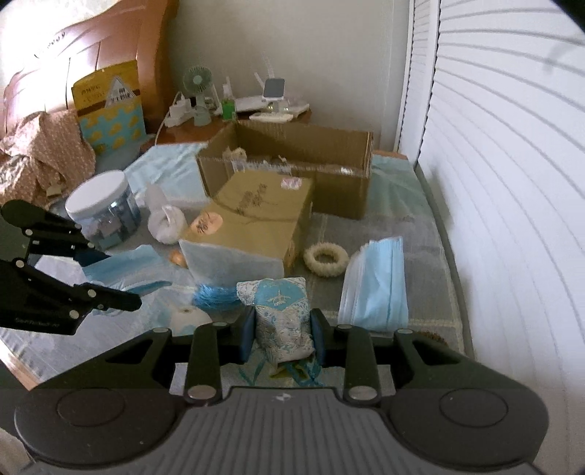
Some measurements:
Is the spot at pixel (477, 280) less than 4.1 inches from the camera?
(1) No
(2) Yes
1
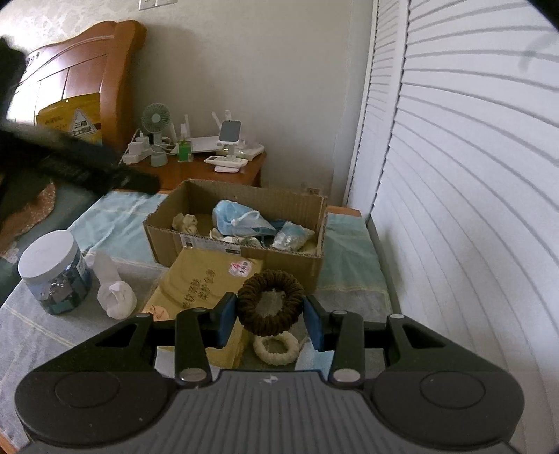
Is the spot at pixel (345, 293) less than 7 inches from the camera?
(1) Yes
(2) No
2
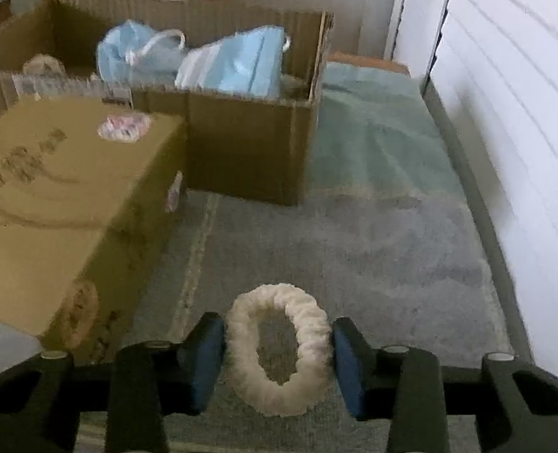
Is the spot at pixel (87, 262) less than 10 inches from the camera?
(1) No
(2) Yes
2
